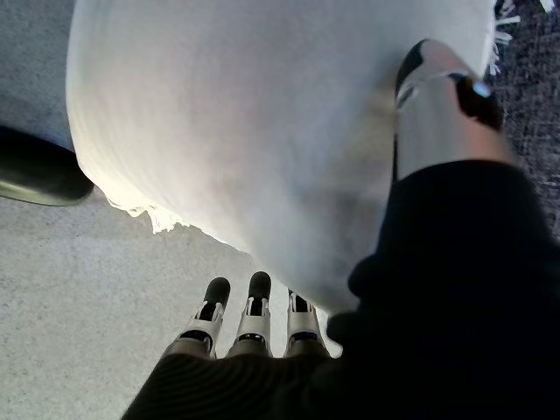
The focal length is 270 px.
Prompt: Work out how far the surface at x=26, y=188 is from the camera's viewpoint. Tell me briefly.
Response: The camera sees the surface at x=26, y=188 at a depth of 0.266 m.

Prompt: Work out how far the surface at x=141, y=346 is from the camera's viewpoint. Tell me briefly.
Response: The camera sees the surface at x=141, y=346 at a depth of 0.348 m.

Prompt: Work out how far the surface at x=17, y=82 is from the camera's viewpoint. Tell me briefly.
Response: The camera sees the surface at x=17, y=82 at a depth of 0.260 m.

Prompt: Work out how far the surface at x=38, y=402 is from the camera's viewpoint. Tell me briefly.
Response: The camera sees the surface at x=38, y=402 at a depth of 0.292 m.

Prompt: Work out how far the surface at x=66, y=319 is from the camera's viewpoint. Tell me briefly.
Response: The camera sees the surface at x=66, y=319 at a depth of 0.300 m.

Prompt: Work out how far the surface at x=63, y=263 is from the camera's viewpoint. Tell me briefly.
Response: The camera sees the surface at x=63, y=263 at a depth of 0.294 m.

